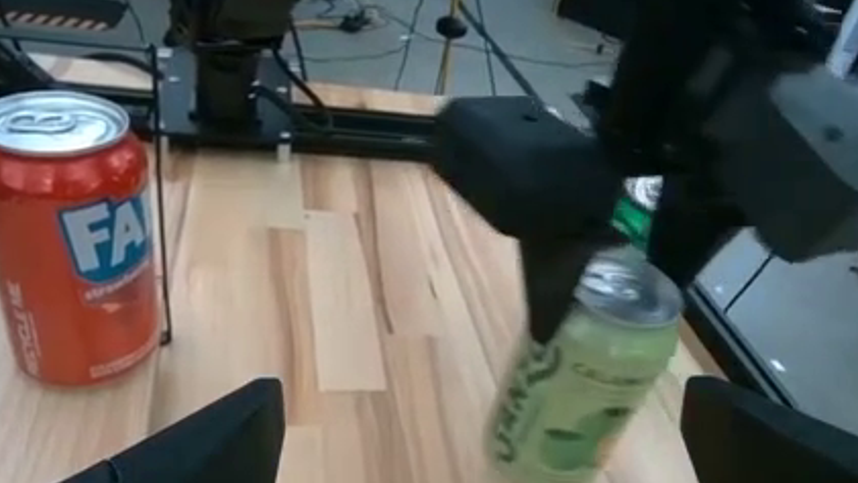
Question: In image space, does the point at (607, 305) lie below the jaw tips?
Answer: No

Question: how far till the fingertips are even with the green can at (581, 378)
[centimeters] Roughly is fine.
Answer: 16 centimeters

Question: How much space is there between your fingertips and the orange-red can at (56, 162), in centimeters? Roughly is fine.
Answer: 21 centimeters

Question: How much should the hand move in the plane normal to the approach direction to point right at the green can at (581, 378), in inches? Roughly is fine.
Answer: Right by 2 inches / down by 3 inches

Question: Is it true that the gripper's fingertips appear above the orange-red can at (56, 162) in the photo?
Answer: No

